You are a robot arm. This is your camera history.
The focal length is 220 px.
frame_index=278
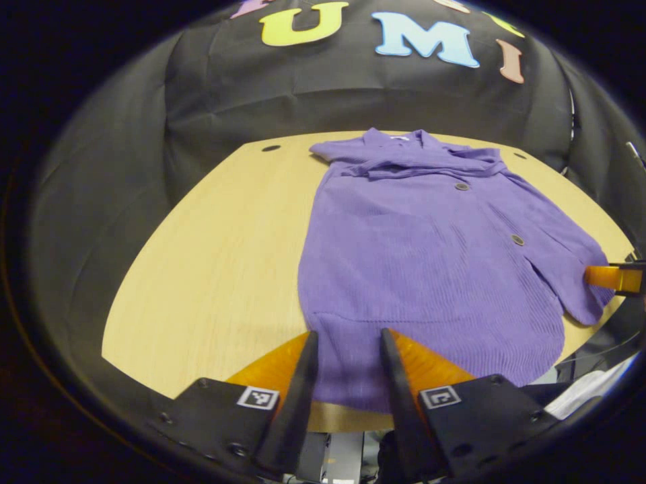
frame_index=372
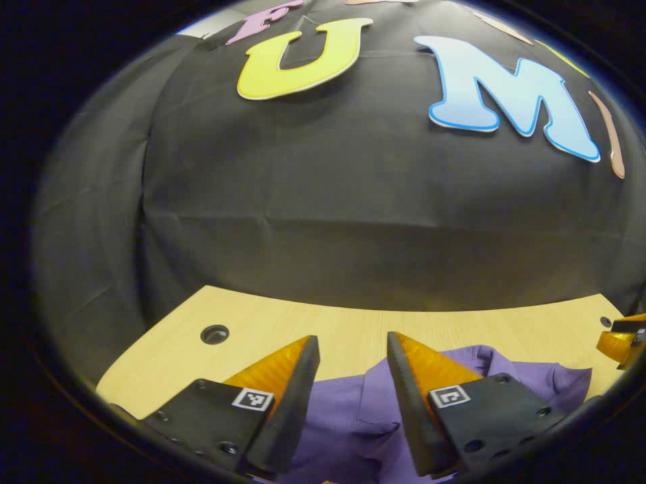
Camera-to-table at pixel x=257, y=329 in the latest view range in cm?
34.1cm

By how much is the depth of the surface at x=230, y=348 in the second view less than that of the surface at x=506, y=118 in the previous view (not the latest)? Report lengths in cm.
20.9cm

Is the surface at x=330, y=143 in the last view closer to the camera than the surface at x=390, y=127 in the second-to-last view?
yes

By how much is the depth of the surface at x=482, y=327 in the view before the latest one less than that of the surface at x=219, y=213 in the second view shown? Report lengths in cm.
32.3cm

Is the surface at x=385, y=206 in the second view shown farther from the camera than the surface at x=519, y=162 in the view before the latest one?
no

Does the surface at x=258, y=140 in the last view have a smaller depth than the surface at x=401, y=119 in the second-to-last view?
yes

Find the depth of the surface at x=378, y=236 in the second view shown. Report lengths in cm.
35.1cm

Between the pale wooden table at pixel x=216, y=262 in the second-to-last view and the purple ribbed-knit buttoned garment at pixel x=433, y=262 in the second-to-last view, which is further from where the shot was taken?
the pale wooden table

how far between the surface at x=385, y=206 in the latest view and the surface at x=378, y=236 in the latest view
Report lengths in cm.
5.9cm

